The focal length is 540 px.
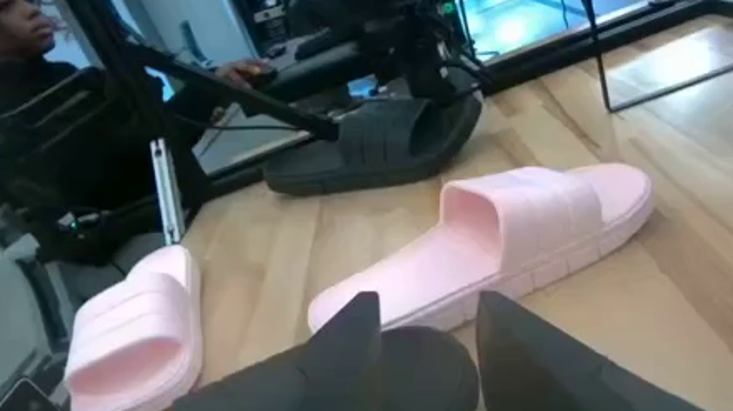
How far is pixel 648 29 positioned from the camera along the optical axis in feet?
2.256

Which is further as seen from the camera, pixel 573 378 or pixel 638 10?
pixel 638 10

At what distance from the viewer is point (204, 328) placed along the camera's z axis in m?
0.472

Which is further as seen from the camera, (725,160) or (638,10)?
(638,10)

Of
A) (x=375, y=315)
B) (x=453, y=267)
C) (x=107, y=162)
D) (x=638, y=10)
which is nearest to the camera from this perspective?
(x=375, y=315)

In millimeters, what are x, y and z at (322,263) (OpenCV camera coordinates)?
(-40, 53, 491)

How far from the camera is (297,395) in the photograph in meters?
0.064

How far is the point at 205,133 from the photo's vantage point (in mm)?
806

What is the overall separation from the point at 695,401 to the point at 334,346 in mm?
233

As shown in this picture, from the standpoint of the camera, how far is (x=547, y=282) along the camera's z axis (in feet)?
1.125

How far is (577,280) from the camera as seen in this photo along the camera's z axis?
342 mm

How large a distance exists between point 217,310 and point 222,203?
289 mm

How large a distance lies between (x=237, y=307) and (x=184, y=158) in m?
0.345

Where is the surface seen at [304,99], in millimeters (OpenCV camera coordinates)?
(-124, -213, 1089)

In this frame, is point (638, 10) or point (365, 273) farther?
point (638, 10)

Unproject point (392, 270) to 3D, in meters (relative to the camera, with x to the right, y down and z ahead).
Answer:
(0.019, 0.047, 0.387)

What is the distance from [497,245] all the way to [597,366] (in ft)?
0.956

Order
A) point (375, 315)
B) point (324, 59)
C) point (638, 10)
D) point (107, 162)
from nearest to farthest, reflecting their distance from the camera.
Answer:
point (375, 315) < point (638, 10) < point (107, 162) < point (324, 59)

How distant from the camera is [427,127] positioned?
584 mm

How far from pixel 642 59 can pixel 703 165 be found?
28.4 cm

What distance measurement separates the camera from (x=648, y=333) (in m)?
0.283

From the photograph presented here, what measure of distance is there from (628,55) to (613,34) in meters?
0.052

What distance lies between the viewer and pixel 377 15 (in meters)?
0.546
